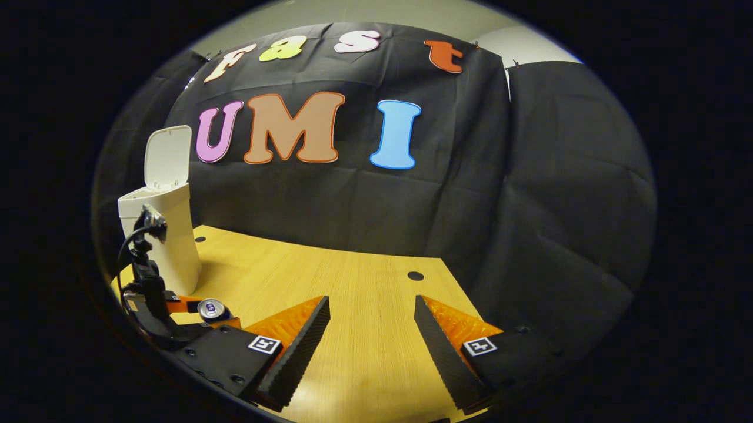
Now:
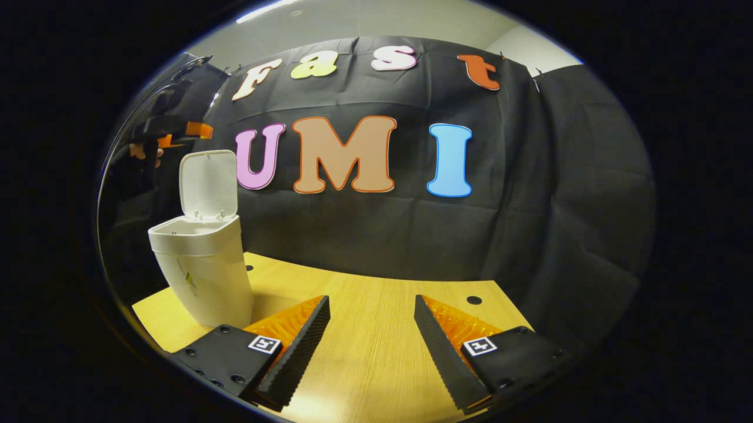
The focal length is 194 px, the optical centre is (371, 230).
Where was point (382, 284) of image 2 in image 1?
[321, 253]
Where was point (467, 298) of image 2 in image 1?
[408, 273]
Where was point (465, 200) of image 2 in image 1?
[407, 172]
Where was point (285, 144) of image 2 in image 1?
[241, 119]
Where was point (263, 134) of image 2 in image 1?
[223, 111]
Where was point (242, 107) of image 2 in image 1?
[211, 88]
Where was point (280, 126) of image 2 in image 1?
[239, 103]
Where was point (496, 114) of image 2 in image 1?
[451, 94]
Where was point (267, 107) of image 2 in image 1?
[231, 87]
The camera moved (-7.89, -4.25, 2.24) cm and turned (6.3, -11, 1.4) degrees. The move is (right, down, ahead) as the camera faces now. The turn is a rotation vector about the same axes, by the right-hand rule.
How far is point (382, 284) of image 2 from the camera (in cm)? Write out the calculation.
Match in image 1: (321, 253)
Lens distortion: too large to triangulate
Estimated depth: about 63.0 cm
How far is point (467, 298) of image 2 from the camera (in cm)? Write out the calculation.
Match in image 1: (408, 273)
Lens distortion: too large to triangulate
Estimated depth: about 53.2 cm
